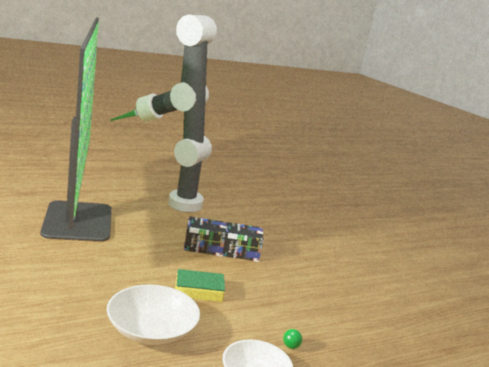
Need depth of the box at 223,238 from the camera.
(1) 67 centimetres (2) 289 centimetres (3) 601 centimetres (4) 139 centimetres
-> (4) 139 centimetres
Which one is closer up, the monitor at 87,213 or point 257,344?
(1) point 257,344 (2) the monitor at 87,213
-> (1) point 257,344
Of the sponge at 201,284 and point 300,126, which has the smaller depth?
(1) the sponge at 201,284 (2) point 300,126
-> (1) the sponge at 201,284
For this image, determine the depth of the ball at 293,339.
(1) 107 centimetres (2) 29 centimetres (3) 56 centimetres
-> (1) 107 centimetres
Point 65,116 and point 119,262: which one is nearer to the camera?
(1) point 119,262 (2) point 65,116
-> (1) point 119,262
